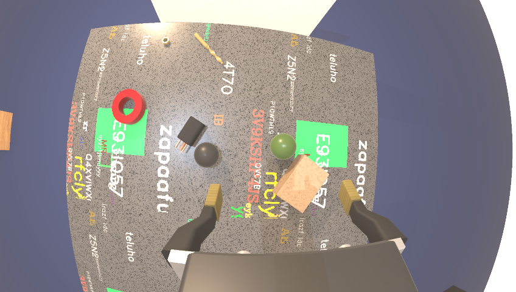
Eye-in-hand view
Input: My fingers vs the drill bit: how far apart, left to right? Use inches.
Output: left 4.2 in
Input: Give the straight-line distance between the ball at <283, 146> and the tool tip. Use inches.
Output: 8.2 in
Input: Do you know how far the fingertips are from point <117, 177>? Use inches.
Output: 13.0 in
Input: From the jaws, how far left or right is the nut? Use inches.
Output: left 7.4 in
Input: how far in front of the tool tip is the roll of tape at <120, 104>, along the approach
Use inches.
Output: 8.5 in
Input: I need to line up with point <201, 148>. How far sideways? Use inches.
Output: left 3.9 in
